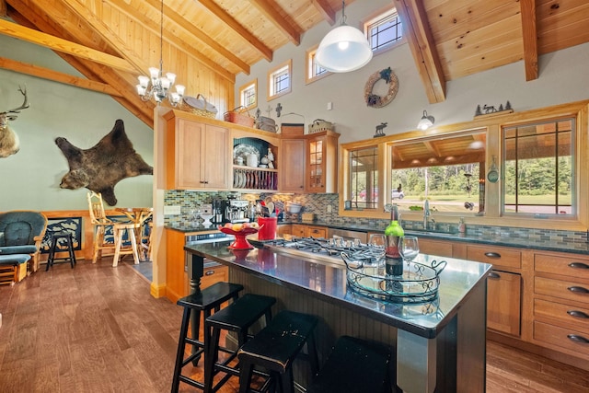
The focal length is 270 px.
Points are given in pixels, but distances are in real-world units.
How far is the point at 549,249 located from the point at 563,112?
1354 mm

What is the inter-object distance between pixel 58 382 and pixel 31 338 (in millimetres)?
945

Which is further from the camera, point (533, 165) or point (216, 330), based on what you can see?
point (533, 165)

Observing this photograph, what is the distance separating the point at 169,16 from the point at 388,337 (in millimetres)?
5583

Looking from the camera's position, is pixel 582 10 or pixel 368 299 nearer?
pixel 368 299

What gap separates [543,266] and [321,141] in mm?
2939

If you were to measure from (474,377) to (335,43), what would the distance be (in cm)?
216

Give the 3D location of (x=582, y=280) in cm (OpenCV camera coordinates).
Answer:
(221, 64, 206)

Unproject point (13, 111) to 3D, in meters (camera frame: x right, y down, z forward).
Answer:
(-5.17, -1.56, 4.93)

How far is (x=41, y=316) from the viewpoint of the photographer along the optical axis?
115 inches

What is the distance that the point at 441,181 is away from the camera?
11.2 ft

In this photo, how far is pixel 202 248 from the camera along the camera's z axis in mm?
1899

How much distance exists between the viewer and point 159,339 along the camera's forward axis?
2.46 m

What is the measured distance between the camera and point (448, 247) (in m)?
2.66

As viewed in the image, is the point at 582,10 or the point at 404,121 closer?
the point at 582,10

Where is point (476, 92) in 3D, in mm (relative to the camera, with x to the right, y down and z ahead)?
(2026, -1159, 2986)

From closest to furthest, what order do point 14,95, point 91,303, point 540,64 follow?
point 540,64
point 91,303
point 14,95

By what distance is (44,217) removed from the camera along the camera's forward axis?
4785 mm

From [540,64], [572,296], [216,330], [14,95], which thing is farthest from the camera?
[14,95]

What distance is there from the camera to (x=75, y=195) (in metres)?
5.80

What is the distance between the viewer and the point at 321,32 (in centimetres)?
444

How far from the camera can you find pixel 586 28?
2.35m

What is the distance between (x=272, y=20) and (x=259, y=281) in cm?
413
